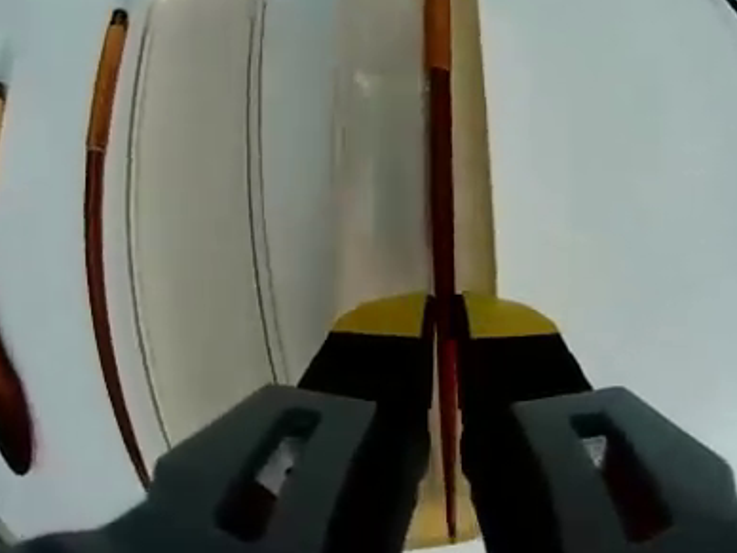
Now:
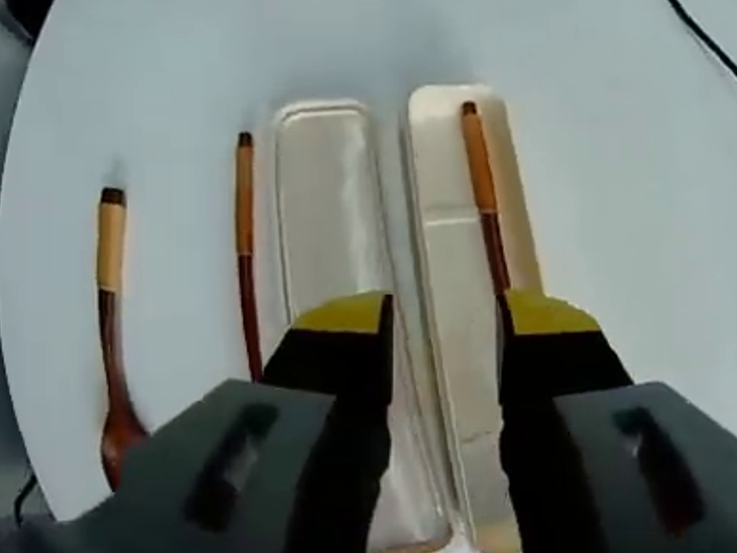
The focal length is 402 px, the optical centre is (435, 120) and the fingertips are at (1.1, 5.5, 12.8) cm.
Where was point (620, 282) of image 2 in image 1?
[577, 212]
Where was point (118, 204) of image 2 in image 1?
out of view
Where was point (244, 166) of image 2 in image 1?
[112, 48]
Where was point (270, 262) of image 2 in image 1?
[121, 156]
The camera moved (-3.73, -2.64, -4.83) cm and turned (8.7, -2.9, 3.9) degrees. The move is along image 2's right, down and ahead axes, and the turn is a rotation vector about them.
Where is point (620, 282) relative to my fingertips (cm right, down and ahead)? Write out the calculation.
Match in image 1: (577, 212)
Lens distortion: too large to triangulate
Depth: about 19.5 cm
Right of the camera: about 10.4 cm
Down from the camera: about 9.1 cm
From the fingertips = (right, down, depth) - fingertips = (10.4, 9.1, 19.5) - (1.1, 5.5, 12.8) = (9.3, 3.6, 6.7) cm
Between the fingers? no
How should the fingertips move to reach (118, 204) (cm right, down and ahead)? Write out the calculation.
Match in image 1: out of view, so can't triangulate
Depth: about 16.0 cm
Right of the camera: about -16.7 cm
Down from the camera: about 4.4 cm
From the fingertips = (right, down, depth) - fingertips = (-16.7, 4.4, 16.0) - (1.1, 5.5, 12.8) = (-17.8, -1.1, 3.2) cm
Between the fingers? no
